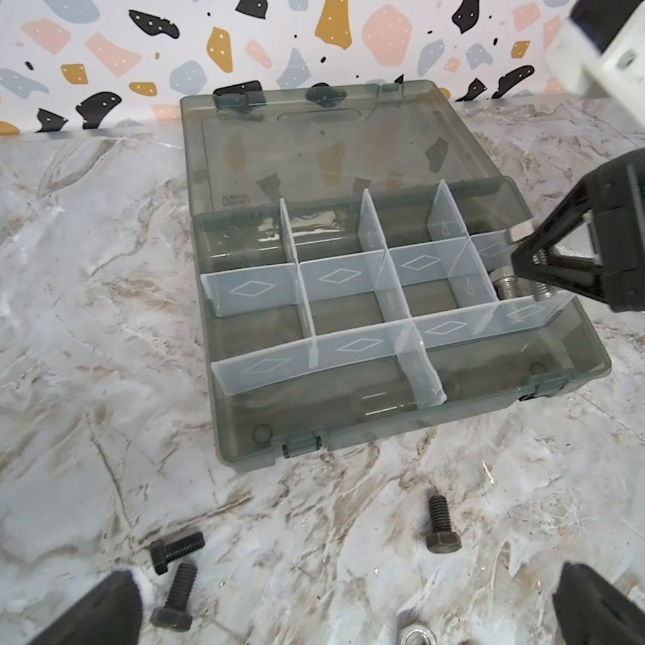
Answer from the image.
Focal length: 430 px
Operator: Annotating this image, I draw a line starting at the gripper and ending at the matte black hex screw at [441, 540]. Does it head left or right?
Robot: right
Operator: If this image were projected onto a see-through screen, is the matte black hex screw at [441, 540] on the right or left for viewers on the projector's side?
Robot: right
